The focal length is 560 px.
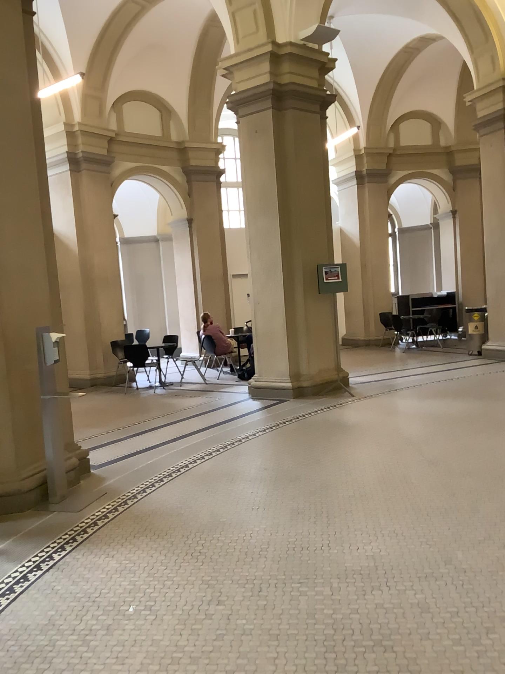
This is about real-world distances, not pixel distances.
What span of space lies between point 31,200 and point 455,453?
399 cm

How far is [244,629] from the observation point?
247cm

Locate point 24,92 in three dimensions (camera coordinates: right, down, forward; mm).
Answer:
(-1807, -1907, 4402)

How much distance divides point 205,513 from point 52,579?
1087 millimetres

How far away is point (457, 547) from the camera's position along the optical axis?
3.05 metres

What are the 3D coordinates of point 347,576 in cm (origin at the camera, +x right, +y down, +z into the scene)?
(47, 122, 284)

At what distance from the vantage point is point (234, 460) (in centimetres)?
494

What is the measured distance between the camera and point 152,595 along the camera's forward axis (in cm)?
280

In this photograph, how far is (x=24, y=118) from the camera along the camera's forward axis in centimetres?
436

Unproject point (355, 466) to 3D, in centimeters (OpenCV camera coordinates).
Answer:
(82, 106, 452)

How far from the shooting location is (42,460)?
4281mm

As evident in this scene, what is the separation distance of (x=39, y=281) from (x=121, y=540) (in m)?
2.14

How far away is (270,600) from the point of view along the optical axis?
2.68m

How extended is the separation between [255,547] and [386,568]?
0.76m

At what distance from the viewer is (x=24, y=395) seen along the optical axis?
4.27 m

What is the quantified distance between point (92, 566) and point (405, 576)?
1.71 metres

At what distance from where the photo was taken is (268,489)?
164 inches
